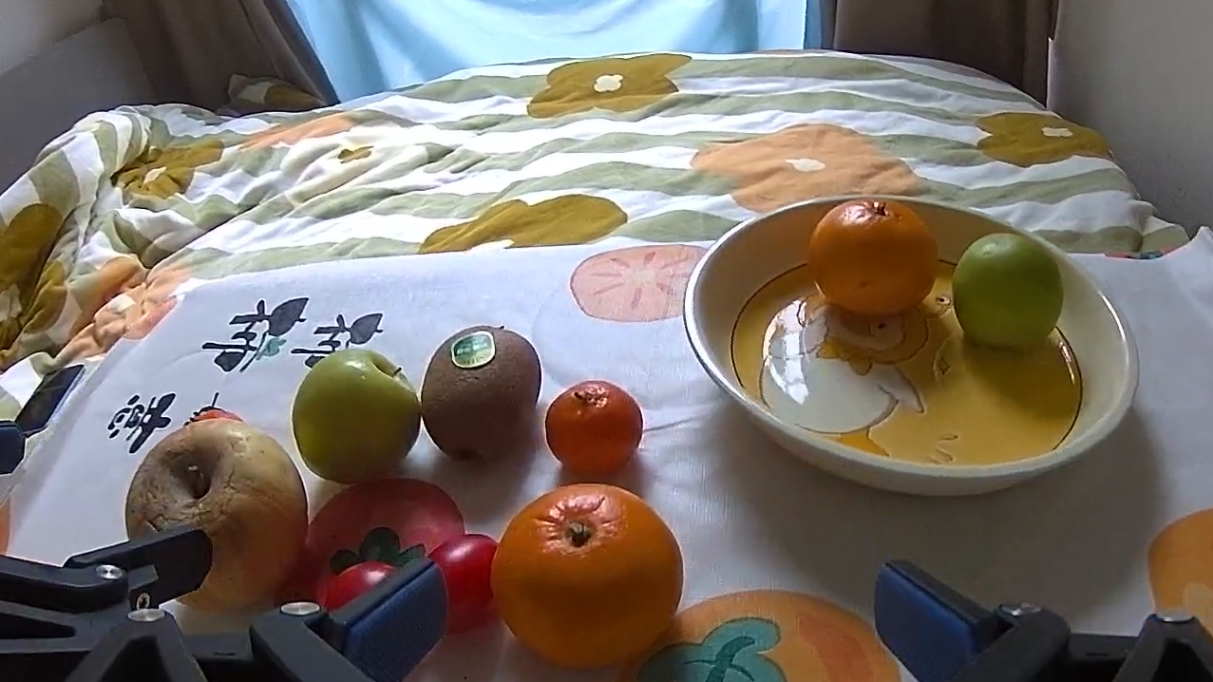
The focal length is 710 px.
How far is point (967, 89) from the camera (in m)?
1.05
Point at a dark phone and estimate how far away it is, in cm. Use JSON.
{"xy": [47, 396], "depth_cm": 66.7}
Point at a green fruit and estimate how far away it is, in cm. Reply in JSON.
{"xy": [353, 405], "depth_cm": 25.6}
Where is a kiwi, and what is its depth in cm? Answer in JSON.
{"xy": [481, 388], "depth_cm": 27.0}
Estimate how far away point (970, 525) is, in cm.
23.8
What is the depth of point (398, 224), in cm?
87.1
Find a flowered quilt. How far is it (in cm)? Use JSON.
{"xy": [137, 203], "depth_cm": 92.7}
